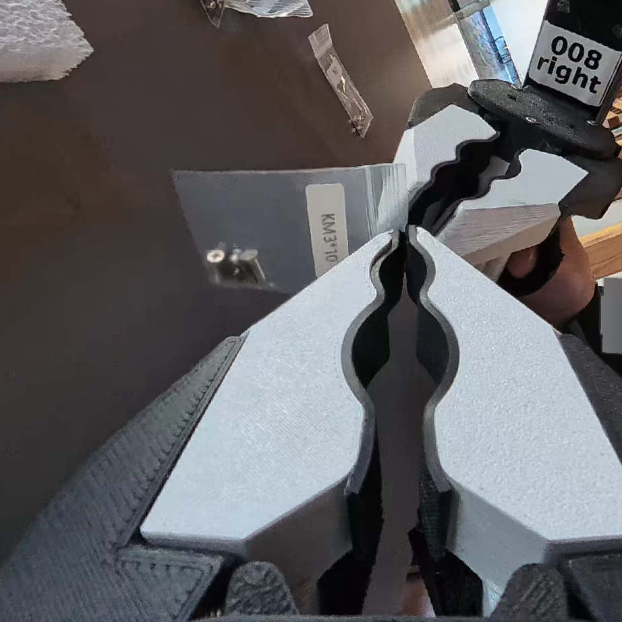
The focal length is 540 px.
(1) Out of the spot at (318, 23) and the small bag seen at (280, 232), which one is the farther away?
Solution: The spot at (318, 23)
(2) Out of the spot at (257, 483) and the spot at (250, 315), which one is the farther away?
Solution: The spot at (250, 315)
(3) Out of the spot at (415, 61) and the spot at (500, 237), which one is the farther away?
Solution: The spot at (415, 61)
(4) Out of the spot at (66, 296) and the spot at (370, 494), which one is the farther away?
Solution: The spot at (66, 296)
(5) Estimate, in the real 3D scene, the distance from the spot at (250, 315) to the small bag seen at (280, 232).
Solution: 4.7 centimetres
(6) What's the as-the-crow-flies distance from the spot at (318, 23) to the spot at (500, 237)?
Solution: 23.3 centimetres
(7) Compute the norm of the vector from the spot at (66, 296) to the spot at (257, 483).
Solution: 8.3 centimetres
